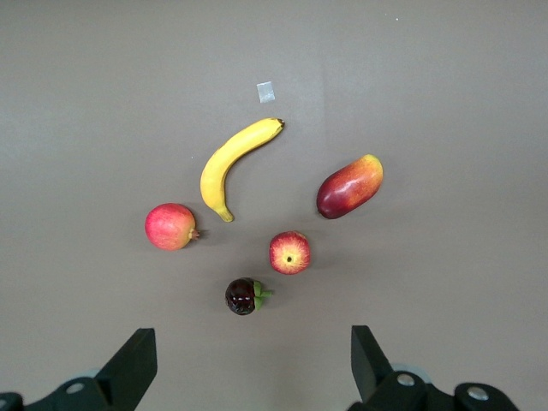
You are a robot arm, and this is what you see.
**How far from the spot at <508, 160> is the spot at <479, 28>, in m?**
0.21 m

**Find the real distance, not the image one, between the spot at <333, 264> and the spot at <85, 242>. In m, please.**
0.45 m

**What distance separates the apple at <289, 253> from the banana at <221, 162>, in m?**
0.18 m

